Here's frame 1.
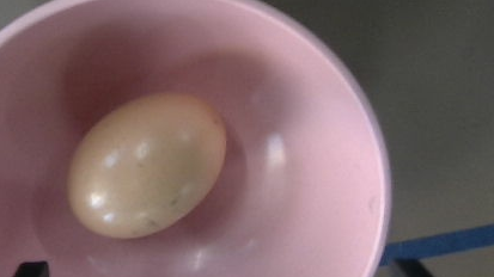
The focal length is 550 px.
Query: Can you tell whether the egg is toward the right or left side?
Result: left
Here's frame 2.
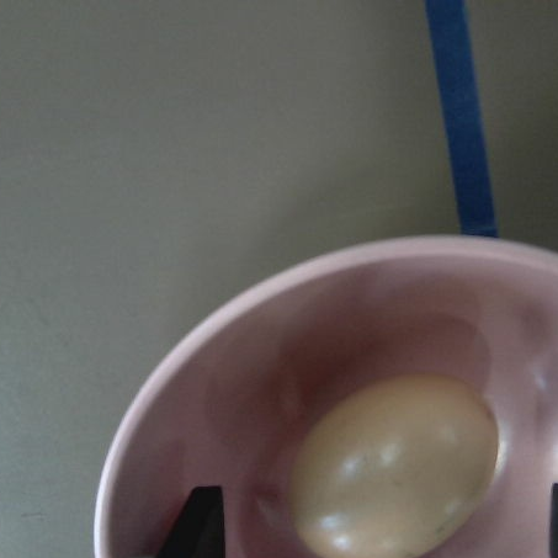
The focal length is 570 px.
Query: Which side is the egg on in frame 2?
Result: right
